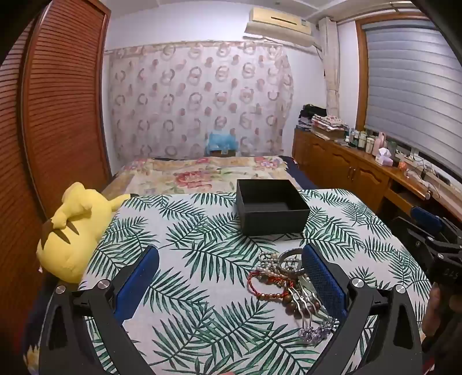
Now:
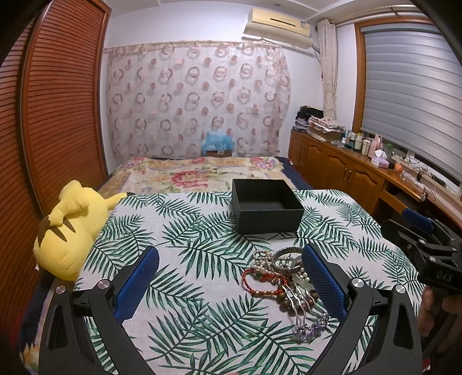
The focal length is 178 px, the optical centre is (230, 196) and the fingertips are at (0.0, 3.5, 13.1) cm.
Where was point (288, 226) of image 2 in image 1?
[294, 227]
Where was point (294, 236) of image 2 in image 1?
[300, 237]
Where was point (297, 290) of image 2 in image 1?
[303, 293]
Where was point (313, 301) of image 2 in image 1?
[319, 303]
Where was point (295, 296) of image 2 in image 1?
[301, 298]
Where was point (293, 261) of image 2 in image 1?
[300, 263]
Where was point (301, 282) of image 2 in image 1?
[307, 284]
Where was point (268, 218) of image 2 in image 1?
[273, 219]
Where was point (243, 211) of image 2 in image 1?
[248, 213]
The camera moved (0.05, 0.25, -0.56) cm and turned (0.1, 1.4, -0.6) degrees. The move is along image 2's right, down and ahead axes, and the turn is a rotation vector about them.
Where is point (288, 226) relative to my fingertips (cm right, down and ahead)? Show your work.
Same point in image 1: (294, 227)
Lens distortion: small
With the camera's turn undone = (294, 227) rotated by (-0.1, -1.4, 0.6) degrees = (289, 228)
Disparity in y = 228 - 226 = 2 px, too small to triangulate
Estimated depth: about 33.7 cm
Right of the camera: about 11.5 cm
Down from the camera: about 5.9 cm
Offset = (right, down, depth) - fingertips = (11.5, 5.9, 33.7) - (0.0, 3.5, 13.1) = (11.5, 2.4, 20.6) cm
Would closing now pinch that exact spot? no
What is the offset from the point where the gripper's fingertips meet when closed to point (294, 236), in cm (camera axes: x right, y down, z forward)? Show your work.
Same point in image 1: (300, 237)
Lens distortion: small
With the camera's turn undone = (300, 237) rotated by (-0.1, -1.4, 0.6) degrees = (295, 238)
Disparity in y = 238 - 236 = 2 px, too small to triangulate
Estimated depth: about 33.7 cm
Right of the camera: about 12.8 cm
Down from the camera: about 8.1 cm
Offset = (right, down, depth) - fingertips = (12.8, 8.1, 33.7) - (0.0, 3.5, 13.1) = (12.8, 4.6, 20.6) cm
Would closing now pinch that exact spot? no
